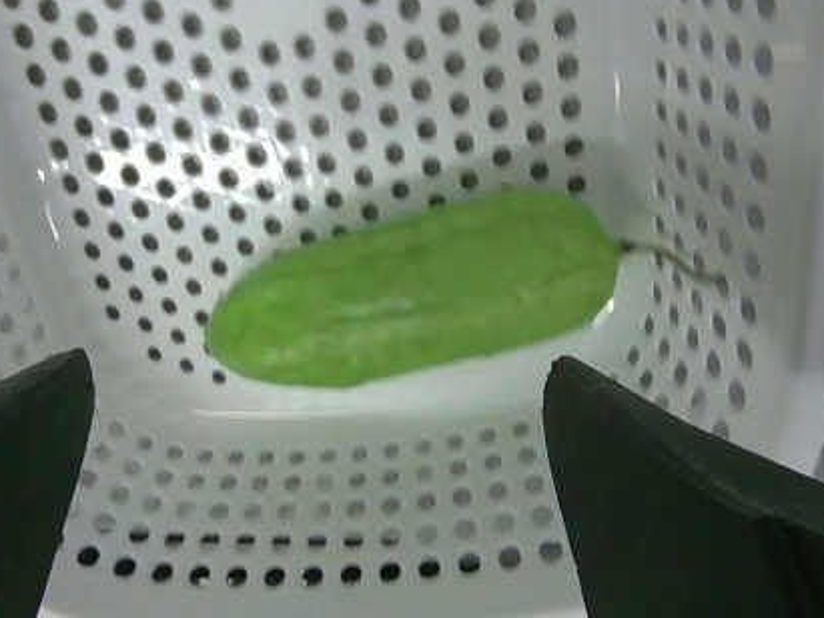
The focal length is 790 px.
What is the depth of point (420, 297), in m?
0.215
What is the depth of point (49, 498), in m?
0.129
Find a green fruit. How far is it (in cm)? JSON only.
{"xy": [510, 269], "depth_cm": 21.1}
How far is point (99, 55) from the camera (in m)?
0.243
